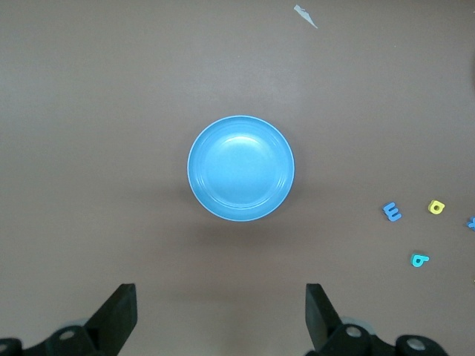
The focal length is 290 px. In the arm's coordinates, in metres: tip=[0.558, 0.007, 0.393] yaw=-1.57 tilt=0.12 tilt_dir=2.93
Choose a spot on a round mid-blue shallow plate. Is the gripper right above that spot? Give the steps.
Round mid-blue shallow plate: pixel (241, 167)
Where the gripper would land: (239, 171)
Error right in the picture ≈ 0.004 m
Error up in the picture ≈ 0.008 m
Picture right, in the arm's axes = (cos(yaw), sin(yaw)) = (cos(-1.57), sin(-1.57)) = (0.001, -1.000)
Picture up, in the arm's axes = (-sin(yaw), cos(yaw)) = (1.000, 0.001)
Move = error right · picture right + error up · picture up = 0.004 · (0.001, -1.000) + 0.008 · (1.000, 0.001) = (0.008, -0.004) m
Goal = tip + move = (0.558, 0.007) + (0.008, -0.004) = (0.566, 0.003) m
Length of the move = √(0.008² + (-0.004)²) = 0.009 m
Lined up (within 0.02 m)? 0.009 < 0.02, so yes
